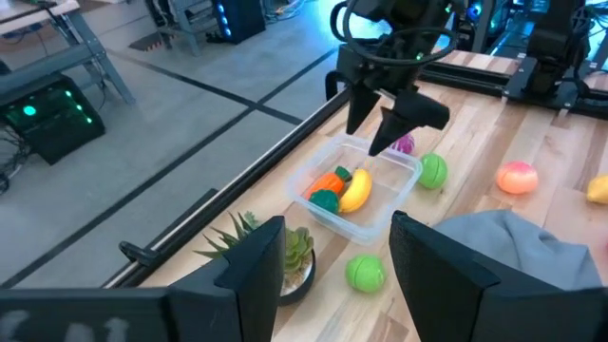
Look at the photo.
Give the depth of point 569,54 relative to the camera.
Roughly 54.8 cm.
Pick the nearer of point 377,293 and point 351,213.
Pretty sure it's point 377,293.
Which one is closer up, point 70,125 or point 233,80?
It's point 70,125.
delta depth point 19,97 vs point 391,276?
Just about 153.3 cm.
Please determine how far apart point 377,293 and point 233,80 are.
Roughly 269.1 cm in a straight line.
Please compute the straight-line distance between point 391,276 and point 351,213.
Roughly 12.5 cm in a straight line.
